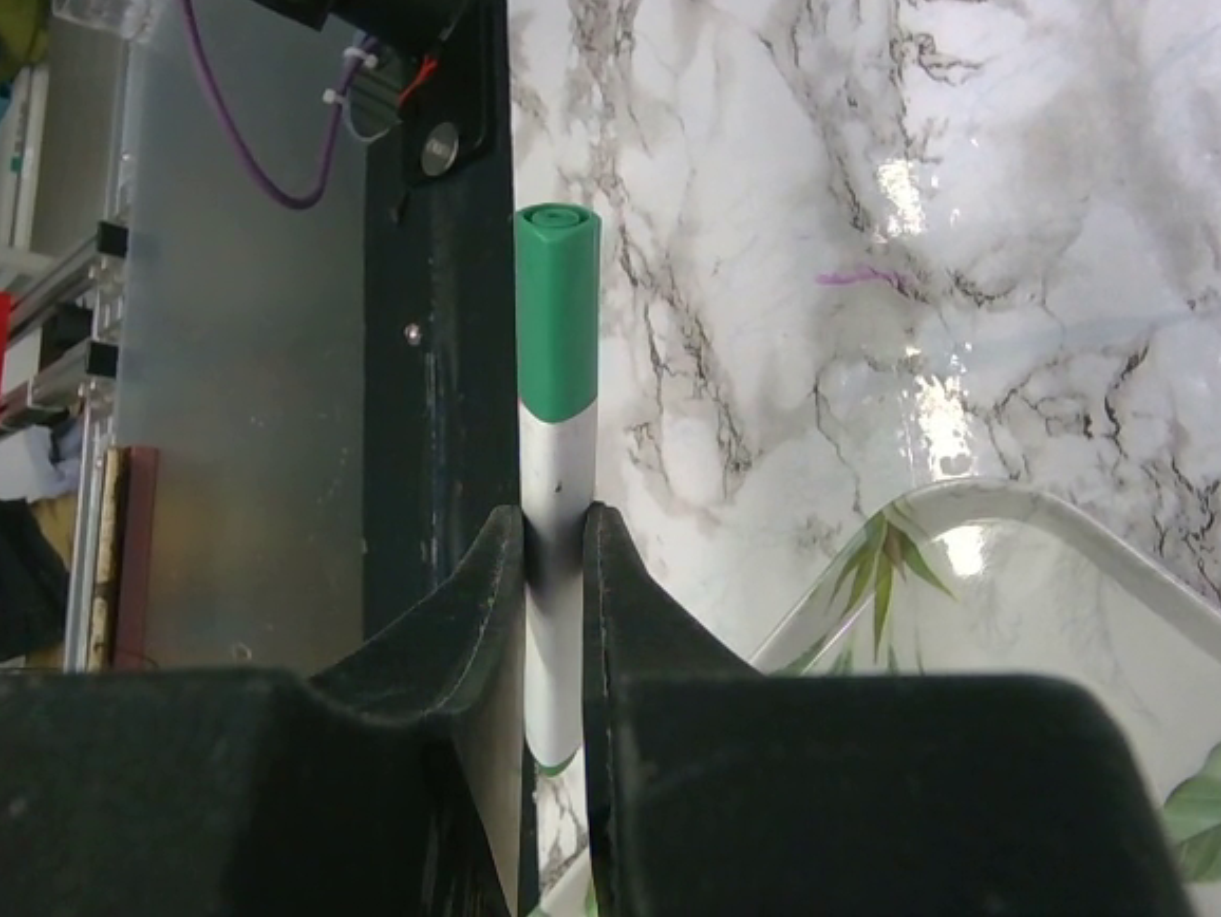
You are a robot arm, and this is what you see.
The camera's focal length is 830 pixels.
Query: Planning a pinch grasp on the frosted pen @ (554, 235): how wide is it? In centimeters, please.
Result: 1.2 cm.
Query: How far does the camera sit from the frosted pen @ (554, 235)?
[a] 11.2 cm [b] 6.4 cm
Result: [a] 11.2 cm
